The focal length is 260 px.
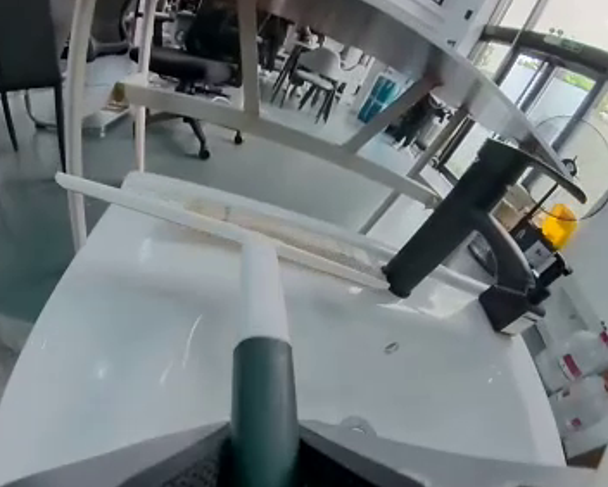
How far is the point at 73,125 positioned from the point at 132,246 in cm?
46.1

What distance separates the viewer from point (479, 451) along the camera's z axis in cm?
19.0

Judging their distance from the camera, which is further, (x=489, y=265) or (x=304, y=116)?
(x=304, y=116)

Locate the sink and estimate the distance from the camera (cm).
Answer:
(132, 351), 12.4 cm

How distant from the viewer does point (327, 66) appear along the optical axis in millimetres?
2643

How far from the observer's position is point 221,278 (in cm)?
19.3

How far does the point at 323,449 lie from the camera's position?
0.07 m

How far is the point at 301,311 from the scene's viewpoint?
0.690 ft

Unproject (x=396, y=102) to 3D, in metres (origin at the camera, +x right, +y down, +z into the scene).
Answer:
(0.246, -0.371, 0.667)

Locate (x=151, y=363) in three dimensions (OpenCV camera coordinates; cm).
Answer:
(-8.9, 6.9, 12.5)

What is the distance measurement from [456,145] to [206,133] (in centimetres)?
410.5

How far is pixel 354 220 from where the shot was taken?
1.51 meters

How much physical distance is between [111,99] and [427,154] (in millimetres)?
1017

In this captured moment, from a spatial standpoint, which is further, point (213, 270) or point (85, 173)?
point (85, 173)

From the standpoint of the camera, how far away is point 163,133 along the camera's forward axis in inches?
53.41

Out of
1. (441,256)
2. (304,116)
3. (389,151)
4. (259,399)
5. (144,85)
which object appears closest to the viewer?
(259,399)

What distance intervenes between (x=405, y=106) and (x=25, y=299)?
1.11 m

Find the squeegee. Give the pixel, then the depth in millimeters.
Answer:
(263, 427), 69 millimeters

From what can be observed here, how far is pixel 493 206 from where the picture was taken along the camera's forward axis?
0.701 feet
